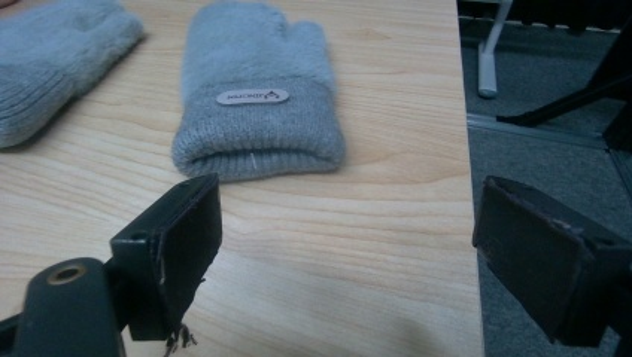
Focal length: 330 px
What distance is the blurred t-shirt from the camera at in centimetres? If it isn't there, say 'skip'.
skip
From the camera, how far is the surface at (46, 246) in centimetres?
14.2
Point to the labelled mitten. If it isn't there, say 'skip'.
(258, 97)
